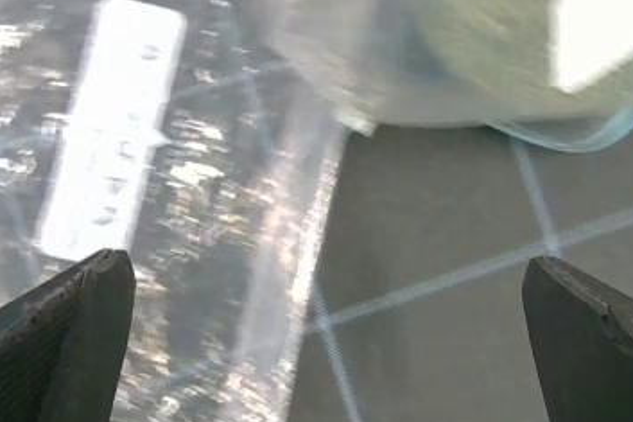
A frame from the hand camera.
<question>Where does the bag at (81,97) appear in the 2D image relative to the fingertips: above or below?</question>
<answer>above</answer>
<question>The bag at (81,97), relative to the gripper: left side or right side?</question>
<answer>left</answer>
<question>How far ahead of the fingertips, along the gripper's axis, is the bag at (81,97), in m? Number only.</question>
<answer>0.130</answer>
